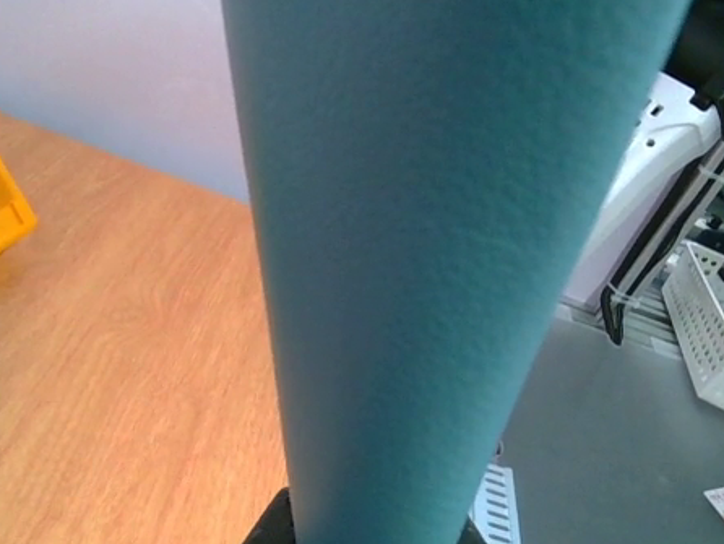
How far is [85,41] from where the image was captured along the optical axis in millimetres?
705

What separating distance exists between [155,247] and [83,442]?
0.805 ft

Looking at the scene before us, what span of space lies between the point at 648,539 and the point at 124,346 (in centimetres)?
47.1

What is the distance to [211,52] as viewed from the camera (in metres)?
0.699

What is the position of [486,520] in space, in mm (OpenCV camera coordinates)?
(98, 196, 491)

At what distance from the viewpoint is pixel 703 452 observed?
2.185 feet

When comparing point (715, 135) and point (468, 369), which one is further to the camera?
point (715, 135)

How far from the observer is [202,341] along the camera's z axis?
54.8cm

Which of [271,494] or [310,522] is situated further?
[271,494]

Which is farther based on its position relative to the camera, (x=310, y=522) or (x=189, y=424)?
(x=189, y=424)

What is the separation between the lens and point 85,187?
669 mm

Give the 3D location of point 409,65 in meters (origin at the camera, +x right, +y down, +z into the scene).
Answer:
(0.003, -0.012, 0.038)

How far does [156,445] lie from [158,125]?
1.394ft

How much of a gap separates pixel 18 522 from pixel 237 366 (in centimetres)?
20.7

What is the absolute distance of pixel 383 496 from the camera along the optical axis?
5.6cm

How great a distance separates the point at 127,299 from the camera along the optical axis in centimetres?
55.6

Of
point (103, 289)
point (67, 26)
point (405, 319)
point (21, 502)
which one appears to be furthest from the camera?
point (67, 26)

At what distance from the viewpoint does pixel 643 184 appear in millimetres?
424

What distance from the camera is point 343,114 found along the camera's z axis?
4.1 cm

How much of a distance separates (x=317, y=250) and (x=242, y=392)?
0.490m

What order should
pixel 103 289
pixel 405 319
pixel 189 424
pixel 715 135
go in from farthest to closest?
1. pixel 103 289
2. pixel 189 424
3. pixel 715 135
4. pixel 405 319

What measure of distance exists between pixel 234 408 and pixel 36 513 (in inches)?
6.34

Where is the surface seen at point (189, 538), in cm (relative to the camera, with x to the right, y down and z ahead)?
(-11.2, 17.2, 40.1)
